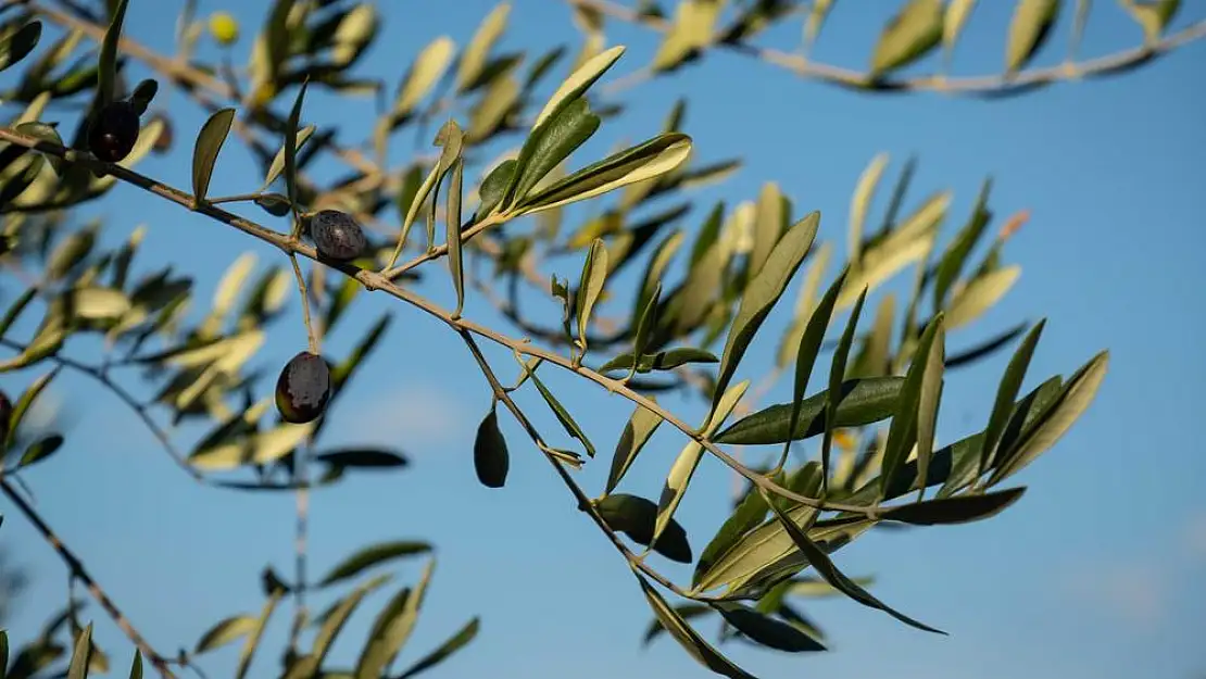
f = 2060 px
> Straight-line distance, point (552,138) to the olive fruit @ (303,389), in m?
Around 0.110 meters.
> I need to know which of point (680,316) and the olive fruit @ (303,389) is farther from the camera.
Point (680,316).
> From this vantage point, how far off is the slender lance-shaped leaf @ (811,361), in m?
Around 0.498 meters.
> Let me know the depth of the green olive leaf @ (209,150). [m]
Around 0.546 meters.
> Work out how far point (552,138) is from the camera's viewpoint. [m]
Around 0.537 meters.
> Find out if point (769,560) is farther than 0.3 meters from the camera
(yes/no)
Yes.
